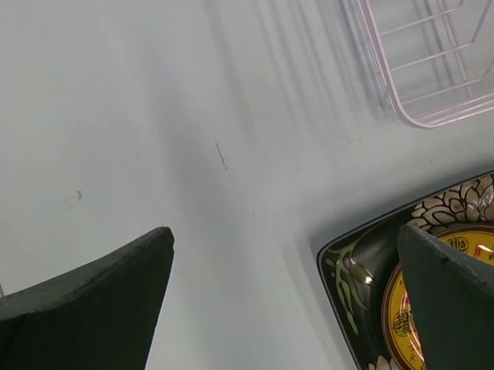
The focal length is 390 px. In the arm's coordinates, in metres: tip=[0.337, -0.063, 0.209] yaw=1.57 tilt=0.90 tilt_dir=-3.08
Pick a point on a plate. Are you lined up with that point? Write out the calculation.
Plate: pixel (402, 321)
Where the gripper would land if lowered straight down: (306, 212)
Error right in the picture ~ 0.081 m
Error up in the picture ~ -0.093 m
Picture right, in the arm's axes = (cos(yaw), sin(yaw)) = (cos(1.57), sin(1.57)) = (0.001, 1.000)
Picture up, in the arm's axes = (-sin(yaw), cos(yaw)) = (-1.000, 0.001)
Move = error right * picture right + error up * picture up = 0.081 * (0.001, 1.000) + (-0.093) * (-1.000, 0.001) = (0.093, 0.081) m
Target = tip + move = (0.337, -0.063) + (0.093, 0.081) = (0.430, 0.018) m
Distance to move = sqrt(0.093**2 + 0.081**2) = 0.123 m
Lined up (within 0.02 m)? 0.123 >= 0.02, so no
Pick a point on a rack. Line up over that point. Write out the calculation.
Rack: pixel (445, 58)
Where the gripper would land if lowered straight down: (306, 212)
Error right in the picture ~ 0.122 m
Error up in the picture ~ 0.132 m
Picture right, in the arm's axes = (cos(yaw), sin(yaw)) = (cos(1.57), sin(1.57)) = (0.001, 1.000)
Picture up, in the arm's axes = (-sin(yaw), cos(yaw)) = (-1.000, 0.001)
Move = error right * picture right + error up * picture up = 0.122 * (0.001, 1.000) + 0.132 * (-1.000, 0.001) = (-0.132, 0.122) m
Target = tip + move = (0.337, -0.063) + (-0.132, 0.122) = (0.205, 0.059) m
Distance to move = sqrt((-0.132)**2 + 0.122**2) = 0.180 m
Lined up before the move (within 0.02 m)? 0.180 >= 0.02, so no
